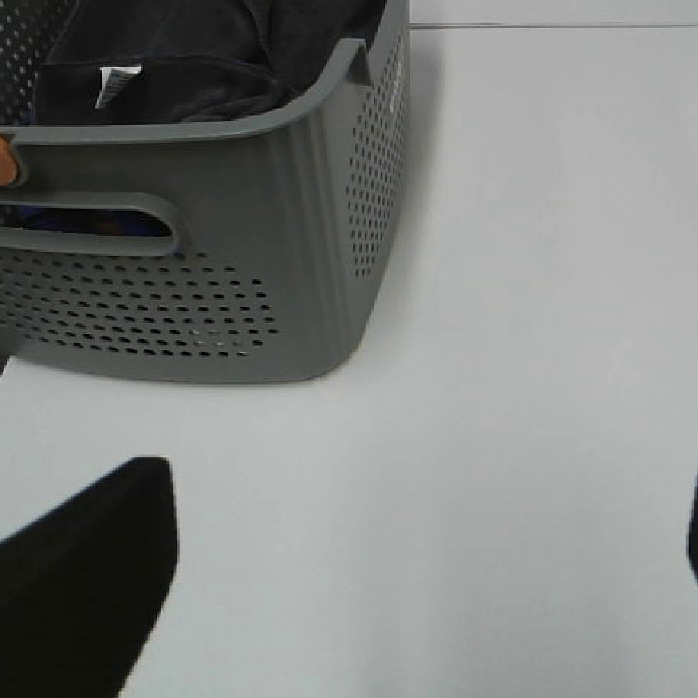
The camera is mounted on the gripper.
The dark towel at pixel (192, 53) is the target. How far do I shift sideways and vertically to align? left: 15.6 cm, up: 6.6 cm
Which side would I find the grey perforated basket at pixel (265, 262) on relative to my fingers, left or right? left
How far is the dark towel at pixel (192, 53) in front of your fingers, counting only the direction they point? 41.5 cm
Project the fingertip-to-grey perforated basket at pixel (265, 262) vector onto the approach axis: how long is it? 22.2 cm
